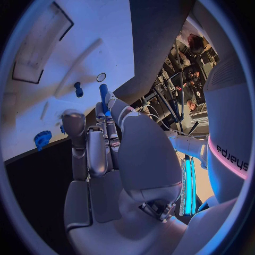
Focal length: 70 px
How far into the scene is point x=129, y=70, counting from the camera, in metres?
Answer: Looks like 0.180 metres.
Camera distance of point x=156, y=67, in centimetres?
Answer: About 24.7 centimetres.
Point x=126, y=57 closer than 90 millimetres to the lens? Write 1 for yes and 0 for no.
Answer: 0
